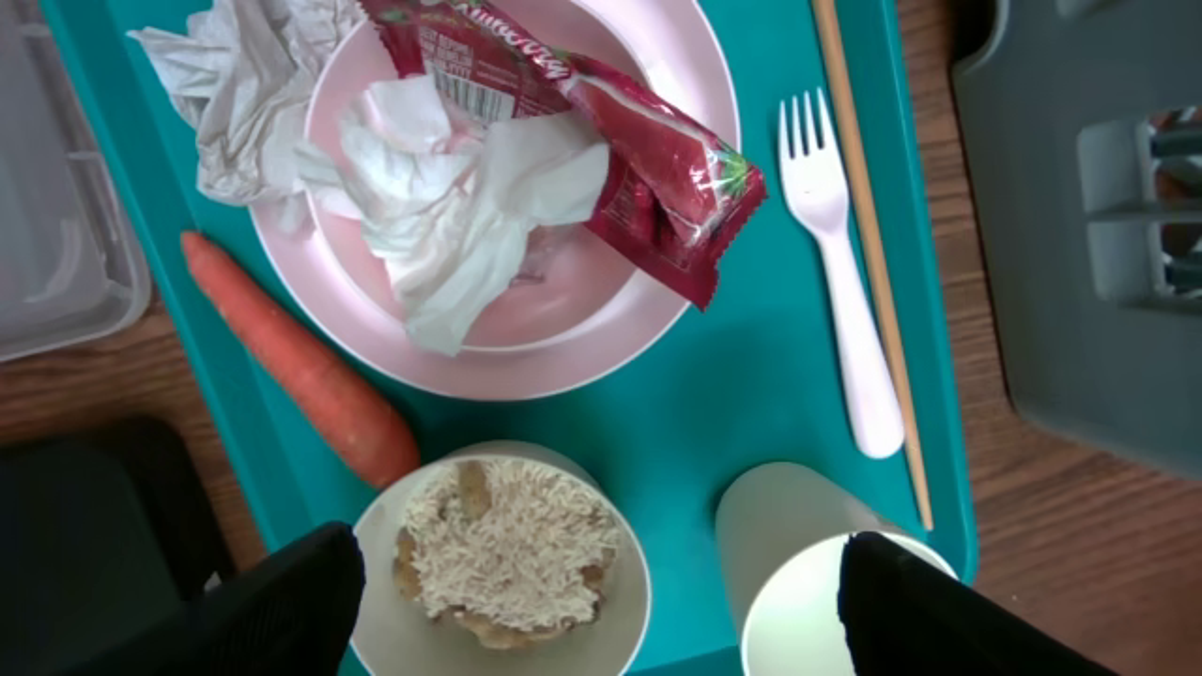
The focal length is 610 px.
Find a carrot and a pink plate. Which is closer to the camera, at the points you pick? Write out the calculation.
Carrot: at (352, 415), depth ≈ 23.9 cm
Pink plate: at (570, 327), depth ≈ 21.2 cm
Compare the depths: 21.2 < 23.9
Closer to the camera: pink plate
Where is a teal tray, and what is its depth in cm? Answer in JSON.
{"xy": [724, 404], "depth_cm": 27.0}
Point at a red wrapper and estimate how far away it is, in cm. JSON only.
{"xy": [682, 196], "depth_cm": 17.5}
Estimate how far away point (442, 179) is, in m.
0.191
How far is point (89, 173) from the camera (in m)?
0.241
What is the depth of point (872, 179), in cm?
25.0
